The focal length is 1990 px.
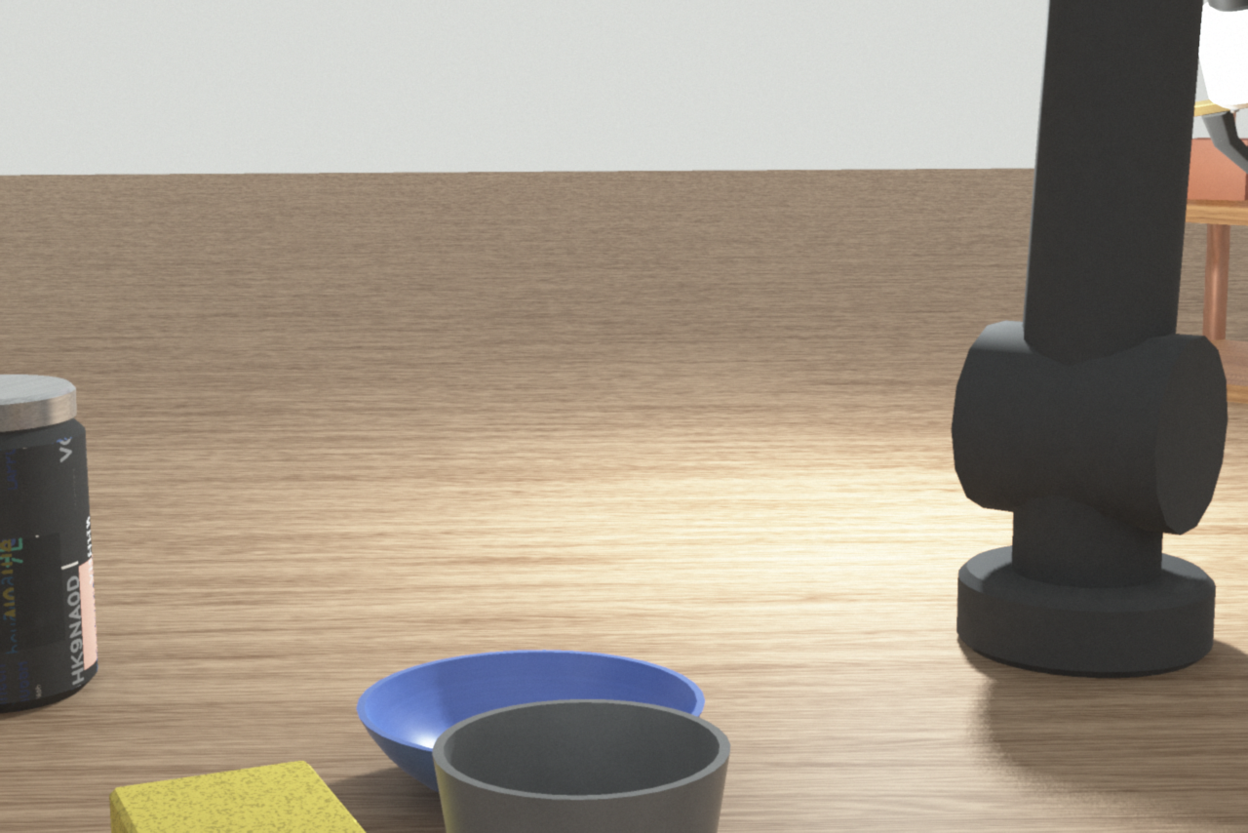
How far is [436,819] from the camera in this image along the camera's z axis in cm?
71.0

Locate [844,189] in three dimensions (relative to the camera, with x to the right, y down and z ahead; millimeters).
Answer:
(473, -486, 4270)

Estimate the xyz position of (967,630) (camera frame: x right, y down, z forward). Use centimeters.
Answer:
(15.6, 9.7, 90.6)

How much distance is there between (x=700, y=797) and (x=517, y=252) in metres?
2.384

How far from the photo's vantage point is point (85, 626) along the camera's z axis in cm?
84.8

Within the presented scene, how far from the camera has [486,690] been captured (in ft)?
2.595

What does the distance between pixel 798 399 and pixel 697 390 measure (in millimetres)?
91

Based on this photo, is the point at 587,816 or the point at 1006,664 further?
the point at 1006,664

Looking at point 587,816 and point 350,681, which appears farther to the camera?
point 350,681

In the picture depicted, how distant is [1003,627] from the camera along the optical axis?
34.73 inches

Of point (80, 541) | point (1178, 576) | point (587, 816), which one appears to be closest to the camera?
point (587, 816)

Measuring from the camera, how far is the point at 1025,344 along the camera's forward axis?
0.894 metres

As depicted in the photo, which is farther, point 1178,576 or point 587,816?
point 1178,576

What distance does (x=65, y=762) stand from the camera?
0.770 meters

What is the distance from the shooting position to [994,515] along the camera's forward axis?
1183mm

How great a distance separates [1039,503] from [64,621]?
0.426 meters

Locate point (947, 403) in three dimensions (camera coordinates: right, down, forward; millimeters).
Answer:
(255, -10, 1575)

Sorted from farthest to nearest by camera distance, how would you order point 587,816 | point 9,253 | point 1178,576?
point 9,253 > point 1178,576 > point 587,816

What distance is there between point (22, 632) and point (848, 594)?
16.02 inches

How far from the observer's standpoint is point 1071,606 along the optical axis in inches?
34.01

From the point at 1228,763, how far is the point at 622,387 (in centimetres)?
93.9

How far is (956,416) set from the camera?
896 mm

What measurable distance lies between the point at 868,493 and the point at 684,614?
303 millimetres
